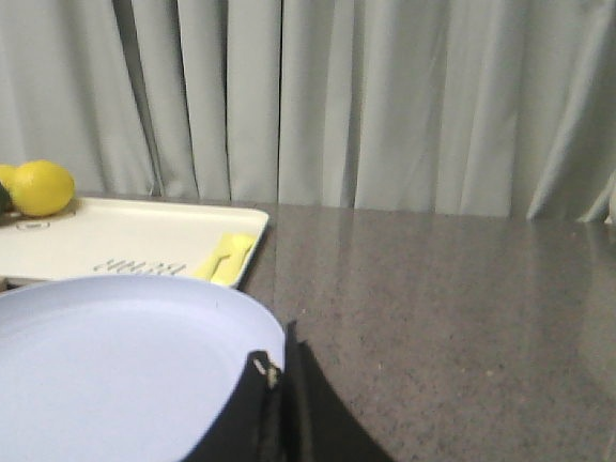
**Question:** Someone sees this photo reflected in a mirror. Which half, left or right, should they look at to find the part of the plate seen at x=77, y=387?
**Answer:** Right

**Question:** If the plate seen at x=77, y=387 gets towed away from the middle of the image, which side goes last, left or right?
**Answer:** Right

